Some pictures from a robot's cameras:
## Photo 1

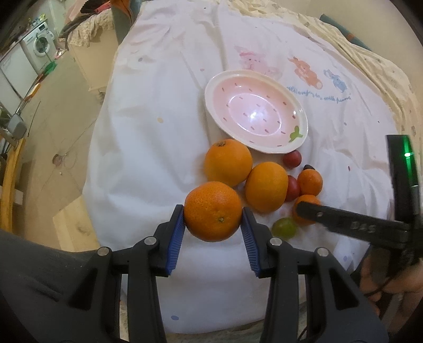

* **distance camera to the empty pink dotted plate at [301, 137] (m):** 0.25
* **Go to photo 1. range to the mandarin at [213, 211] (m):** 0.10
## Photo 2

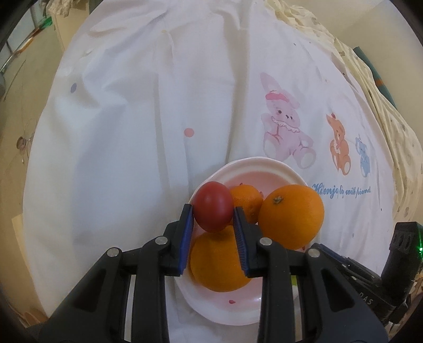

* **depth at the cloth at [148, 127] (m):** 0.14
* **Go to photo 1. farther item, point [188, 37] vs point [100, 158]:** point [188, 37]
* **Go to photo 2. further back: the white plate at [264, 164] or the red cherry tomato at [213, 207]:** white plate
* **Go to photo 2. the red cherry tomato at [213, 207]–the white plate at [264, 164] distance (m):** 0.09
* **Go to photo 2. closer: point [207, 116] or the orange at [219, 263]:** orange at [219, 263]
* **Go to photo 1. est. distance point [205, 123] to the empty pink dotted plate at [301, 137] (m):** 0.17
